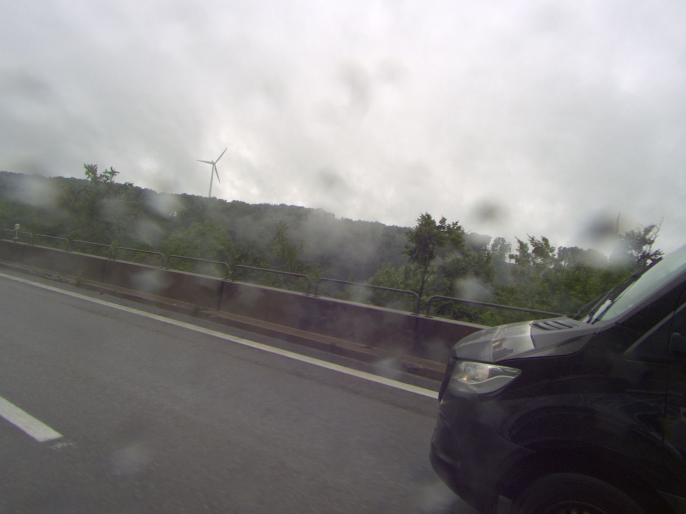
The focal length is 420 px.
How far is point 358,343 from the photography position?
26.4ft

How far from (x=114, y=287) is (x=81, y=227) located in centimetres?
2412

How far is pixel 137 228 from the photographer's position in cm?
3414

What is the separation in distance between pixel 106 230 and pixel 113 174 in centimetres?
422

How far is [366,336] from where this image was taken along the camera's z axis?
7959mm

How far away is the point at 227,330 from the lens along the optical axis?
8.38 m

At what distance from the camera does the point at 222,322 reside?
9.09 m

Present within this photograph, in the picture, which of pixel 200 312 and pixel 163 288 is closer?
pixel 200 312

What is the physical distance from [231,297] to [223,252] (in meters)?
21.6

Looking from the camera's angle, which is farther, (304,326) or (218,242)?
(218,242)

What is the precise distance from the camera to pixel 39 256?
14752 millimetres

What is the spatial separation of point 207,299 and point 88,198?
86.6 ft

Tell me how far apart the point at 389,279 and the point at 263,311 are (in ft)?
35.6

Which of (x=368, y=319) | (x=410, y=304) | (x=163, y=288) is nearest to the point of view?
(x=368, y=319)

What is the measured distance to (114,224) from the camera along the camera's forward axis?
3363 centimetres

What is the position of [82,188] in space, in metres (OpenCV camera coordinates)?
(-20.57, -5.20, 33.87)

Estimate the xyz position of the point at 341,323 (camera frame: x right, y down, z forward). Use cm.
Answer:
(-2, 126, 831)

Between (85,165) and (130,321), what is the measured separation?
30500mm

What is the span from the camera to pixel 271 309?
930 cm

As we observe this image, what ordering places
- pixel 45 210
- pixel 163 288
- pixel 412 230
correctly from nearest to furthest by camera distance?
pixel 163 288 → pixel 412 230 → pixel 45 210

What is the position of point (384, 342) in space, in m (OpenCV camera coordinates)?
(0.77, 1.52, 7.74)

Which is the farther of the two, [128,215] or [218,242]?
[128,215]

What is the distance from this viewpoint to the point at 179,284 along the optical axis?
36.0ft
